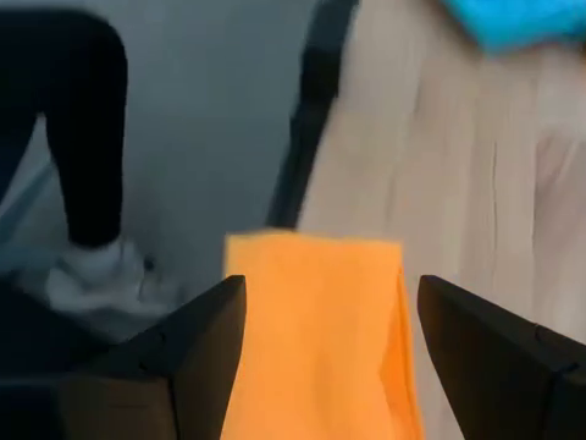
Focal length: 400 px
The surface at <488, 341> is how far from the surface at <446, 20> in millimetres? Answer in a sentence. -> The vector from the surface at <446, 20> to the surface at <488, 341> has a length of 316 millimetres.
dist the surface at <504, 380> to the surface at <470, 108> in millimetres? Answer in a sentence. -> The vector from the surface at <504, 380> to the surface at <470, 108> has a length of 260 millimetres.
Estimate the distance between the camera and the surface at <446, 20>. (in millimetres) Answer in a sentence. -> The surface at <446, 20> has a depth from the camera of 315 millimetres.
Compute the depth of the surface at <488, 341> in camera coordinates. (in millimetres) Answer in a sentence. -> The camera sees the surface at <488, 341> at a depth of 73 millimetres.
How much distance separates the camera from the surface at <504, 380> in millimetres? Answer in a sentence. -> From the lens, the surface at <504, 380> is about 69 millimetres away.
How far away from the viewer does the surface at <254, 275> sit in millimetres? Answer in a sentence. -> In this image, the depth of the surface at <254, 275> is roughly 221 millimetres.
